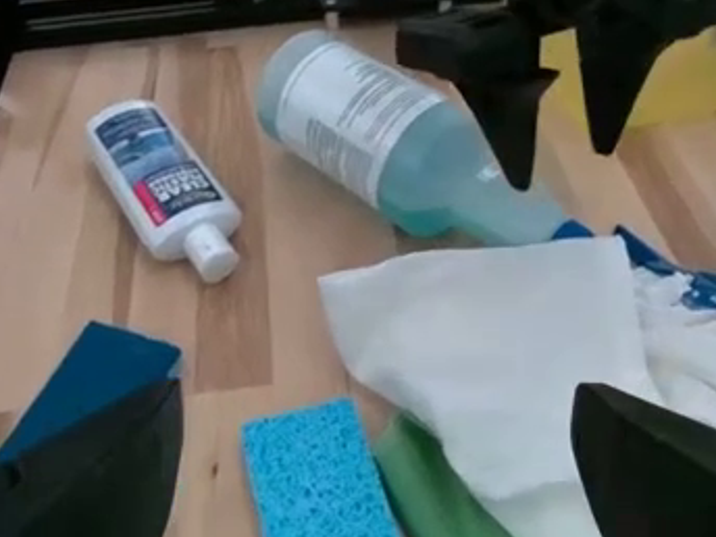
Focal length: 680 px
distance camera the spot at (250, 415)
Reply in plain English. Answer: Around 37.4cm.
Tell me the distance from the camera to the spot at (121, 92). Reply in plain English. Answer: Its depth is about 58.8cm.
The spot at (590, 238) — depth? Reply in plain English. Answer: The depth is 39.0cm.
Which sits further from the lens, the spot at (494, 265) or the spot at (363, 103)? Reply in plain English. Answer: The spot at (363, 103) lies farther out.
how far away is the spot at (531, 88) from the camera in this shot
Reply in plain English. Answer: The spot at (531, 88) sits about 32.5cm away.
